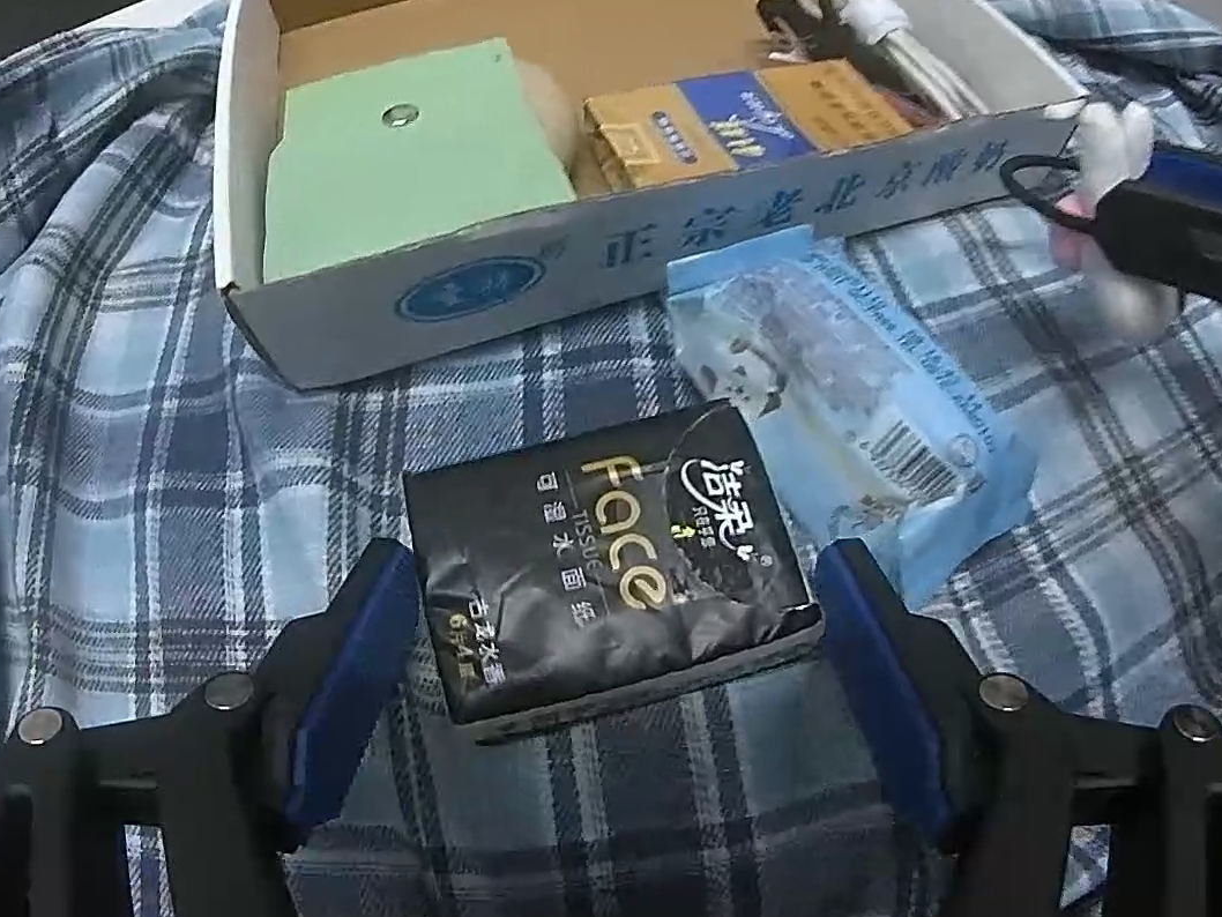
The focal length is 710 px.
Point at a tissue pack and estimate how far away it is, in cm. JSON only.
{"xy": [615, 581], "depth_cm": 11.1}
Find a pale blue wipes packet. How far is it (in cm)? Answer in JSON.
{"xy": [851, 418], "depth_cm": 11.6}
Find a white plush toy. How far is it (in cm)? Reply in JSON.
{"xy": [1110, 142], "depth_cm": 11.6}
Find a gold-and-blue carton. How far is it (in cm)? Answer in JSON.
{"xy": [734, 126], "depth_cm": 18.4}
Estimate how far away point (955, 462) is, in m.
0.109
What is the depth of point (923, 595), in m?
0.117
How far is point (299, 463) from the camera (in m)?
0.133
